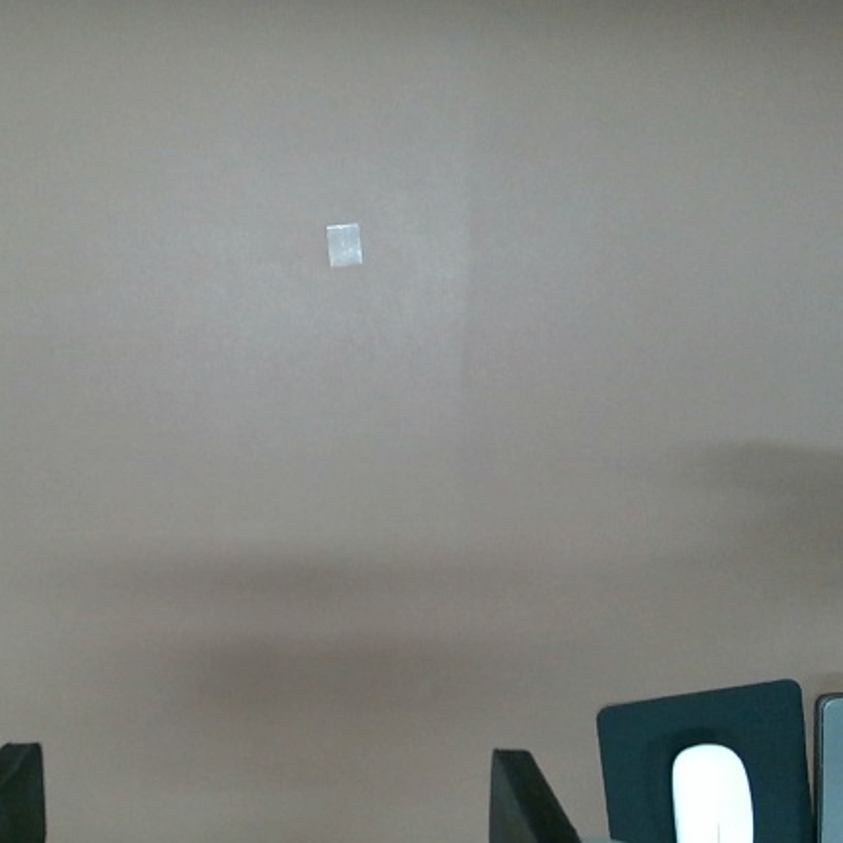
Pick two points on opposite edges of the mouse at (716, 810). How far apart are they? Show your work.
Real span ~ 5.9 cm
Edges: (673, 814), (751, 808)
Span in the image = sqrt((751 - 673)**2 + (814 - 808)**2) = 78 px
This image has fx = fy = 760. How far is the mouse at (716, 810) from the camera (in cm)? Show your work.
Distance from the camera = focal length * real span / span in the image = 760 * 5.9 / 78 = 57.5 cm
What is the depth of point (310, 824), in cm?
61.9
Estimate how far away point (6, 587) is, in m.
0.599
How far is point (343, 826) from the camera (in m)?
0.619
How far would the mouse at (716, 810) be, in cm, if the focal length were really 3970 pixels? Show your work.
Distance from the camera = focal length * real span / span in the image = 3970 * 5.9 / 78 = 300.3 cm
